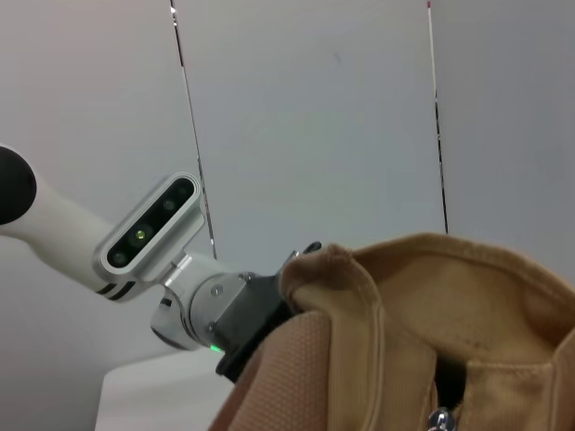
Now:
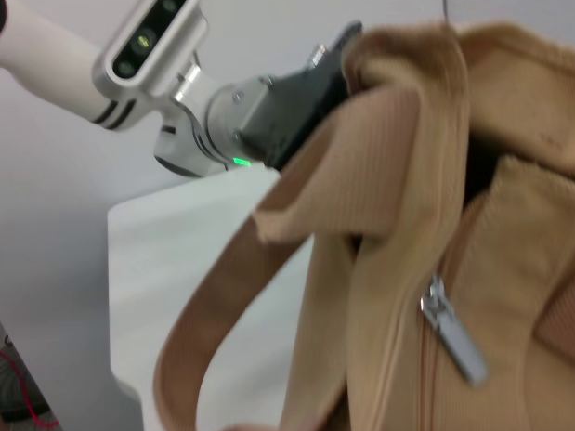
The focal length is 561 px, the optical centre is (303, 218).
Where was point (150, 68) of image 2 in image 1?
[143, 259]
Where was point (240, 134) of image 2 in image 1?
[213, 326]
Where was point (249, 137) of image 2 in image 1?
[220, 331]
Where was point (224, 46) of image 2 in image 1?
[237, 223]
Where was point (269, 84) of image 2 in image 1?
[248, 280]
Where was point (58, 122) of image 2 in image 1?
[70, 284]
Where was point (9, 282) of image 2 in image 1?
out of view
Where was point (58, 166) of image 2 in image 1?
[63, 327]
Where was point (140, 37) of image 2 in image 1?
[139, 231]
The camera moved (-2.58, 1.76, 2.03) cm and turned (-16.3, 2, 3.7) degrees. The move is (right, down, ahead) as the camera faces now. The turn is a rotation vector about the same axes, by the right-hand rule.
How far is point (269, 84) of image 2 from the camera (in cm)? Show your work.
Same point in image 1: (248, 280)
Lens distortion: small
With the camera's turn undone = (248, 280) rotated by (16.3, -2, -3.7) degrees = (226, 123)
Shift in x = 226 − 269 = -43 px
Pixels from centre = 226 − 303 = -77 px
Depth = (focal length × move right − pixels from centre × move ahead) ÷ shift = (561 × (-2.58) − (-77) × 2.03) ÷ (-43) = (-1447.38 − (-156.31)) ÷ (-43) = -1291.07 ÷ (-43) = 30.0 cm
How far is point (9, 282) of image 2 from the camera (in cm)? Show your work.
Same point in image 1: out of view, so can't triangulate
Estimated depth ≈ 81.5 cm
